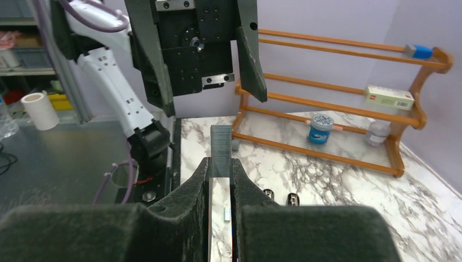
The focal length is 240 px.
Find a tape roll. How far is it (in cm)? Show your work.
Position in the image: (36, 102)
Edge pixels: (31, 93), (49, 129)
Apparent size = √((49 - 31)² + (129 - 93)²) = 40 px
True size ≈ 11.8 cm
Depth = focal length · true size / apparent size = 240 · 11.8 / 40 = 70.8 cm
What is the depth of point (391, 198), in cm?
58.7
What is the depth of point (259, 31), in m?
0.689
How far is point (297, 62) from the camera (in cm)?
81.6
